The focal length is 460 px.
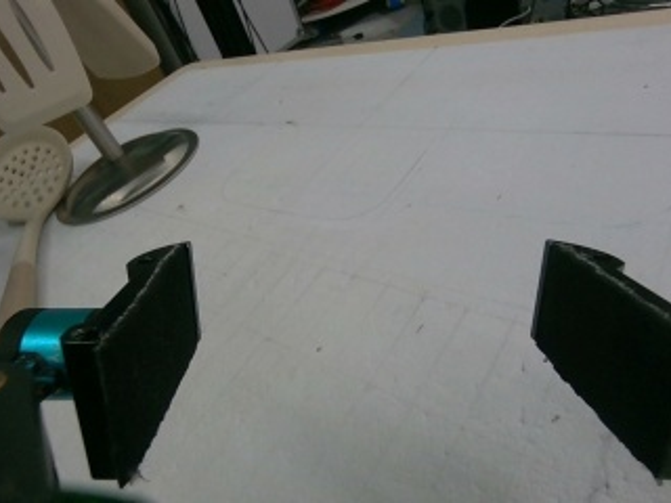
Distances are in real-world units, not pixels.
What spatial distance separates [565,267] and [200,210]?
0.915 ft

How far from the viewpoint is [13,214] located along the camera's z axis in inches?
16.56

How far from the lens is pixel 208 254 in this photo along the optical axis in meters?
0.28

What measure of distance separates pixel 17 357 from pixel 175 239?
0.25m

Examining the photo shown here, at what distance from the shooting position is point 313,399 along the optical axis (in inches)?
7.22

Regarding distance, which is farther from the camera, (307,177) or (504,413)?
(307,177)

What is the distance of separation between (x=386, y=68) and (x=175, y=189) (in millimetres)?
212

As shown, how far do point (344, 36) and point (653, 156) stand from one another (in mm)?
2719

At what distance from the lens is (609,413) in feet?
0.27

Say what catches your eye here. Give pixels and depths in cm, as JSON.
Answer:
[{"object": "skimmer", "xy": [26, 175], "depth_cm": 44.3}]

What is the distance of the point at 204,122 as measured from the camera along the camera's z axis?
0.46 meters

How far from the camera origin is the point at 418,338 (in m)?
0.19

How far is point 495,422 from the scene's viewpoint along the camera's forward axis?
6.09 inches

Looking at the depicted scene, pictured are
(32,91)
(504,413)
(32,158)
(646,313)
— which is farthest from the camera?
(32,158)

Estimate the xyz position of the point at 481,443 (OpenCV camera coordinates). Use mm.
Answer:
(48, 63, 151)

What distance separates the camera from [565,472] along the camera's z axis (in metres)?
0.14

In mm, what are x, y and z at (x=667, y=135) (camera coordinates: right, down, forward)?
(163, -57, 229)

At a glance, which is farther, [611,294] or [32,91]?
[32,91]
